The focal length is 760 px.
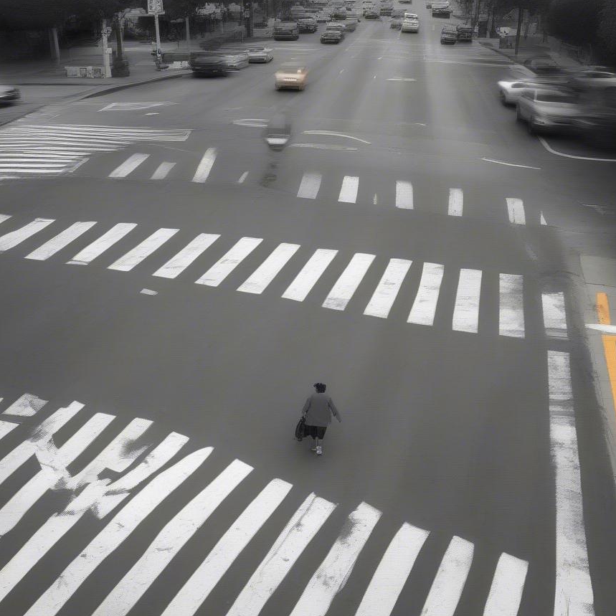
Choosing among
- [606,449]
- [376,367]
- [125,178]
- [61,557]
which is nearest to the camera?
[61,557]

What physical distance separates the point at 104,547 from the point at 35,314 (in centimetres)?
706

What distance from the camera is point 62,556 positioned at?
8.79 metres

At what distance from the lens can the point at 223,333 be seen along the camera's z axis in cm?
1394

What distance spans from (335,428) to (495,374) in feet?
10.3

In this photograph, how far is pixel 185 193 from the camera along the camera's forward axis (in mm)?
21852

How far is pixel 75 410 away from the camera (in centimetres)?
1174

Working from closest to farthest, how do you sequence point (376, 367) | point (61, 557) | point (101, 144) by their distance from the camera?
point (61, 557) < point (376, 367) < point (101, 144)

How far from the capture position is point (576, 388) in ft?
40.3

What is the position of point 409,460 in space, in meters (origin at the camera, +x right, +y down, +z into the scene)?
(1.42, 2.13, 10.56)

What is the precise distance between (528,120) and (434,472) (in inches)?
949

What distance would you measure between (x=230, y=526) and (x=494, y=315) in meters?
7.61

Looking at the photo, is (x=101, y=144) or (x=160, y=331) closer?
(x=160, y=331)

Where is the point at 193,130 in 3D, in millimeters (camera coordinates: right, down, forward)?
(-4478, -6920, 29657)

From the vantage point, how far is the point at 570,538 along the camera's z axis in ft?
29.7

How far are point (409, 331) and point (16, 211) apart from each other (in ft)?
39.2

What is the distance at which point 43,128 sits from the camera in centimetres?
3062

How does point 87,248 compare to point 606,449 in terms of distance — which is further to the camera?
point 87,248

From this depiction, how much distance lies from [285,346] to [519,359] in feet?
13.5

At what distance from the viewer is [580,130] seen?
29036mm

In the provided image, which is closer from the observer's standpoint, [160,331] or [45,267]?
[160,331]

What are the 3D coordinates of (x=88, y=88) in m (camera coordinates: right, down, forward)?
(-11.65, -11.66, 40.48)

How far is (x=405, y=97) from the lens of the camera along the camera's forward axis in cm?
3799
